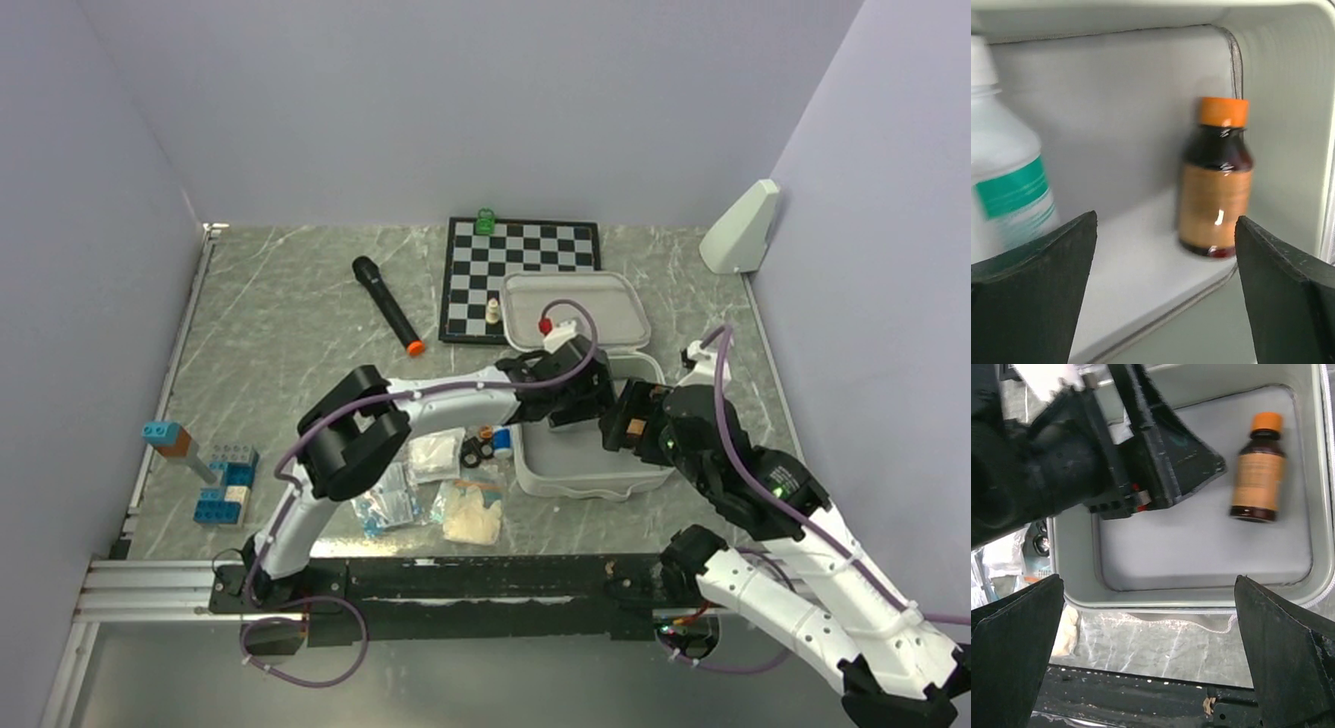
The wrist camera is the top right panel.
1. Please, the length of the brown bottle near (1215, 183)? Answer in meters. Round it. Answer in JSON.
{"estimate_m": 0.10}
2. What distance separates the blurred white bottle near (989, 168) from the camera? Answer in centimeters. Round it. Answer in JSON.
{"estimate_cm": 10}
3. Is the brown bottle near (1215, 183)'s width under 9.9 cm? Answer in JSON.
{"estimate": true}
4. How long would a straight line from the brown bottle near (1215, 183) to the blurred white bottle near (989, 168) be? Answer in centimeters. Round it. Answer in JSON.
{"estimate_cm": 12}
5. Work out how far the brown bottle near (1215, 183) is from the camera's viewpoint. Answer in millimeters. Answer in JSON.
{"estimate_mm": 181}
